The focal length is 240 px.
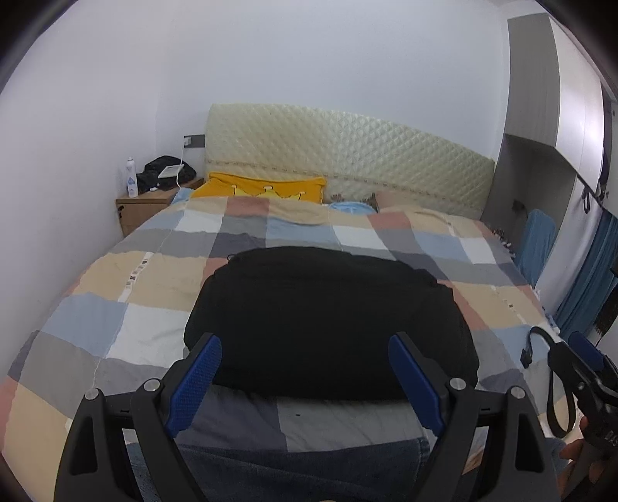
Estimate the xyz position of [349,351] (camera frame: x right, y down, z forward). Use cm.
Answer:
(6.0, 11.5, 31.7)

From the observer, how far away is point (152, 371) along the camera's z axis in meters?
0.335

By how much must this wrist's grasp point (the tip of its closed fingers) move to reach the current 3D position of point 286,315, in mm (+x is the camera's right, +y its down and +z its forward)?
(-28, 31, 206)

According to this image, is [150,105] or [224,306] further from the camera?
[150,105]

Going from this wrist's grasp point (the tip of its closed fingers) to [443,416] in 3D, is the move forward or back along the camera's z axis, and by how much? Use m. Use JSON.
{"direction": "back", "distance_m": 0.073}

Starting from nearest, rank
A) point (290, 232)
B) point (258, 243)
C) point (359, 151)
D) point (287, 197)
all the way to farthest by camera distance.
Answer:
point (258, 243) < point (290, 232) < point (287, 197) < point (359, 151)

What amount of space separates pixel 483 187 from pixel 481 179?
59 mm

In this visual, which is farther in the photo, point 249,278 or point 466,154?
point 466,154

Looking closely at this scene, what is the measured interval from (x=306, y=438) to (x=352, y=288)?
25.4 cm

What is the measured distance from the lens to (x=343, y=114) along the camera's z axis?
103.4 centimetres

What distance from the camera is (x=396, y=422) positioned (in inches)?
12.55

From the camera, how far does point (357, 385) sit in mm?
315

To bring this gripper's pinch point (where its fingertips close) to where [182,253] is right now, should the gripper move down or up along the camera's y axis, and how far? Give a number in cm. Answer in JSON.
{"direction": "up", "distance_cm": 8.4}

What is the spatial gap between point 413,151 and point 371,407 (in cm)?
124.2

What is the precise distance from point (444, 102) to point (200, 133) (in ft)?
4.919

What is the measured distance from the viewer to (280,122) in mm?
1063

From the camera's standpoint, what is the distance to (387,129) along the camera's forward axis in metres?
1.048

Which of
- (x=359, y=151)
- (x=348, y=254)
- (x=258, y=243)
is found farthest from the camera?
(x=359, y=151)

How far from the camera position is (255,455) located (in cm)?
25.0

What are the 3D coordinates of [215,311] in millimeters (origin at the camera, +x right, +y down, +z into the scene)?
(-136, 63, 334)

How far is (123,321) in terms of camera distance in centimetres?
41.0

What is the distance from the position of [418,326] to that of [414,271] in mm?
214

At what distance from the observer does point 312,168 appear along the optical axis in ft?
3.878

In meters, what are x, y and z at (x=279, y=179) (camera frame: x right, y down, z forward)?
(-0.142, -0.473, 1.182)

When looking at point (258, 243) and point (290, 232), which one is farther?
point (290, 232)

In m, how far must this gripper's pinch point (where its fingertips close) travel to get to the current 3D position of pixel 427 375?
0.072

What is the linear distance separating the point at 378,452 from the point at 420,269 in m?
0.443
